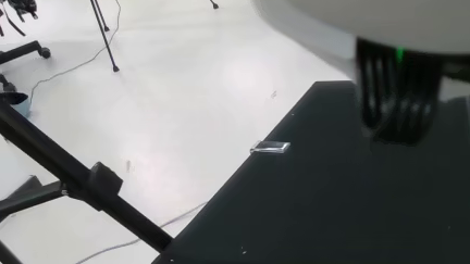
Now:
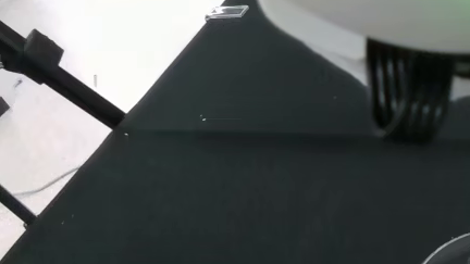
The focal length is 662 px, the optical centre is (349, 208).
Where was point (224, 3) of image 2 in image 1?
[267, 138]
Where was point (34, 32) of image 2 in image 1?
[98, 164]
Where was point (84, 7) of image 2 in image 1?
[122, 95]
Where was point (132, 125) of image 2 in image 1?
[176, 251]
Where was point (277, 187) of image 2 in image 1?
out of view
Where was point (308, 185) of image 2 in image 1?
out of view
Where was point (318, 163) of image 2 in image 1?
out of view
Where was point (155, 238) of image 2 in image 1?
out of view
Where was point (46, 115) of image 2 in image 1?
hidden
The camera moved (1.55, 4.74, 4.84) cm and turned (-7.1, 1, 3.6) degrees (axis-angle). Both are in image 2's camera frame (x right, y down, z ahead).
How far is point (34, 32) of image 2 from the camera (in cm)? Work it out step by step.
Match in image 1: (98, 164)
Lens distortion: small
Without the rotation = (98, 164) rotated by (7.1, -1, -3.6) degrees = (76, 97)
Parallax in y = 97 − 32 = 65 px
Pixels from centre = 97 − 208 = -111 px
Depth = (focal length × move down − pixels from centre × move ahead) ÷ parallax = (662 × 4.74 − (-111) × 4.84) ÷ 65 = (3137.88 − (-537.24)) ÷ 65 = 3675.12 ÷ 65 = 56.5 cm
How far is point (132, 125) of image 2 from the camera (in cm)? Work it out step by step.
Match in image 1: (176, 251)
Lens distortion: small
Without the rotation = (176, 251) rotated by (7.1, -1, -3.6) degrees = (164, 180)
Parallax in y = 180 − 125 = 55 px
Pixels from centre = 180 − 208 = -28 px
Depth = (focal length × move down − pixels from centre × move ahead) ÷ parallax = (662 × 4.74 − (-28) × 4.84) ÷ 55 = (3137.88 − (-135.52)) ÷ 55 = 3273.4 ÷ 55 = 59.5 cm
